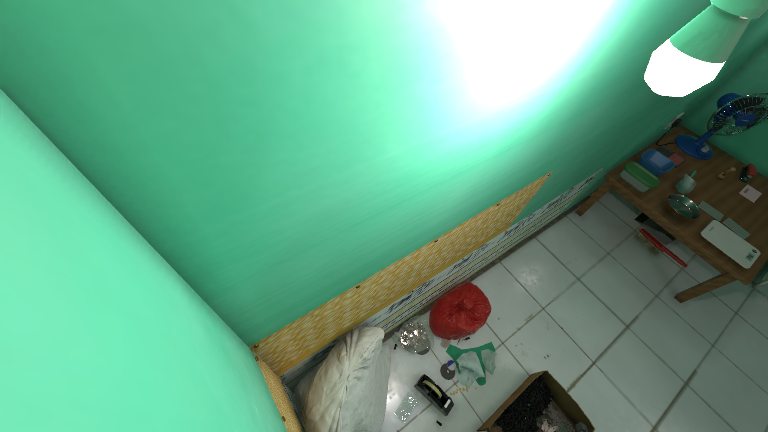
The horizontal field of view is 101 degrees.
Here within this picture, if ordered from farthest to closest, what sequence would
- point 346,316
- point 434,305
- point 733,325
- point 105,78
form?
point 733,325 → point 434,305 → point 346,316 → point 105,78

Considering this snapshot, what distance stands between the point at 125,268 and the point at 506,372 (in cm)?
152.8

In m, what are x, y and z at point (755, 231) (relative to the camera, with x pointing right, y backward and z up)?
(1.836, -1.589, -0.077)

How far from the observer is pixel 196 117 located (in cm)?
23.8

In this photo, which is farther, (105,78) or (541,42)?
(541,42)

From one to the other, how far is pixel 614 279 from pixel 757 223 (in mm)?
717

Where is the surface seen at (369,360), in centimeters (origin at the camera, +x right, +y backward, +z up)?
(-4.2, -92.8, -41.7)

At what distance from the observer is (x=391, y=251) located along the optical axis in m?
0.693

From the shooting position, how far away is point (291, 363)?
876 mm

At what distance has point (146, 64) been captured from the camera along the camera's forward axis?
0.644 ft

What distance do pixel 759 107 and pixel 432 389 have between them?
222.9cm

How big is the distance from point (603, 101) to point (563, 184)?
0.550m

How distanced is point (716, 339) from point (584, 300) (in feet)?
2.159

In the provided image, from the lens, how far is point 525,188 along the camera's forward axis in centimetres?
96.6

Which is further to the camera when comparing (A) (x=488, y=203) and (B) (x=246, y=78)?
(A) (x=488, y=203)

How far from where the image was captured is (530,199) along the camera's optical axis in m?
1.123

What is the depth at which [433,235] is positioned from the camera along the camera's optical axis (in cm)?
78.3

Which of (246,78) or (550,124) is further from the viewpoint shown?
(550,124)

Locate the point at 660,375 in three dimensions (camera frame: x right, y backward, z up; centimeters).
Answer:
(126.4, -146.9, -72.9)

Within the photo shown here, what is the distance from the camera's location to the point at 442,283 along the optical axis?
4.340ft

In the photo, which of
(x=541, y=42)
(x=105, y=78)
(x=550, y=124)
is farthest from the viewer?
(x=550, y=124)

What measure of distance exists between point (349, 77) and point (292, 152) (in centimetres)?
9.0

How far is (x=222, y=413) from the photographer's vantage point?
0.264 meters
